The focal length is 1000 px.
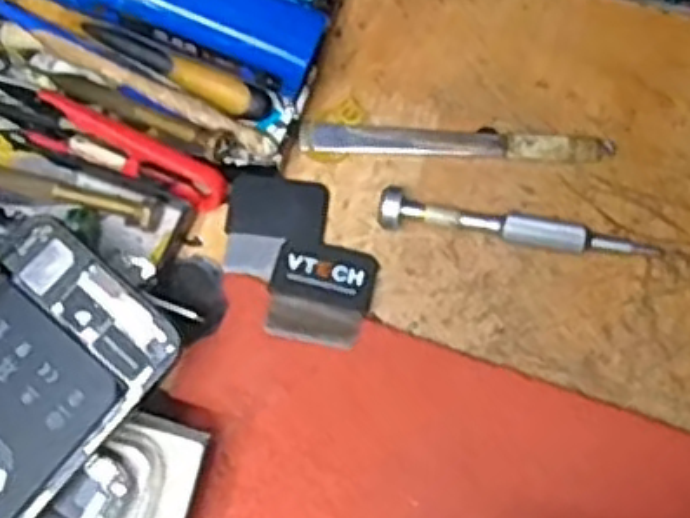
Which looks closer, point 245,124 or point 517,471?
point 517,471

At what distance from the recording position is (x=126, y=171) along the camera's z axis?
0.405 meters

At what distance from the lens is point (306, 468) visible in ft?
1.222

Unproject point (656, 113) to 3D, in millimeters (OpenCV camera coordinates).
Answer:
(129, -60, 408)

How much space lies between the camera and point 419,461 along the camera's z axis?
0.369m

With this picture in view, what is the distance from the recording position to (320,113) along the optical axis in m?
0.420

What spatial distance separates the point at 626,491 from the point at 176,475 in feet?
0.520

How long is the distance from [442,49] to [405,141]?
4.8 cm

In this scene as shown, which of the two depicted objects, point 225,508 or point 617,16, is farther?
point 617,16

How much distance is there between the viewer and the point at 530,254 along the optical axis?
0.396 metres

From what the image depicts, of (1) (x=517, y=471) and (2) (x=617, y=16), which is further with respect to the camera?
(2) (x=617, y=16)

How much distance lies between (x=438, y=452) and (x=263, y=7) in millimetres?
187

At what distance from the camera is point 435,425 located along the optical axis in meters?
0.372

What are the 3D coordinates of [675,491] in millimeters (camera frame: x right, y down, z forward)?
(116, 81, 357)

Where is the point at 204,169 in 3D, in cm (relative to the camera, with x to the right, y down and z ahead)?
(-5.6, -3.6, 40.1)

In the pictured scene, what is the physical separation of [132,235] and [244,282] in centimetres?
5.0

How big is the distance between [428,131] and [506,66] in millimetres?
46

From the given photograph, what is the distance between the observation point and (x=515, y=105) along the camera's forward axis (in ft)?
1.372

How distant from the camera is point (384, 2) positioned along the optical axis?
43.7 cm

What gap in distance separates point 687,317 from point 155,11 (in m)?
0.239

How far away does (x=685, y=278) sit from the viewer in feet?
1.272
